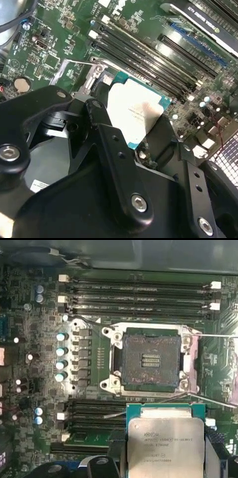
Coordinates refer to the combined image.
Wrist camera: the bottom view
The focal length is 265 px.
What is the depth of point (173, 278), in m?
0.271
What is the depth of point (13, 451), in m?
0.279
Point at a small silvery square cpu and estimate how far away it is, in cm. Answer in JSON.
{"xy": [165, 449], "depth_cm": 14.3}
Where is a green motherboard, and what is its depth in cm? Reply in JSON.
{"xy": [25, 316], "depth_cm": 27.3}
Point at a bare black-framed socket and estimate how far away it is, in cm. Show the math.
Location: (149, 360)
Opposite edges: (123, 359), (179, 361)
Apparent span = sqrt((179 - 123)^2 + (361 - 359)^2) = 56 px
Actual span ≈ 5.8 cm
Depth = focal length * actual span / apparent span = 265 * 5.8 / 56 = 27.4 cm
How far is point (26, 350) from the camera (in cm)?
27.4
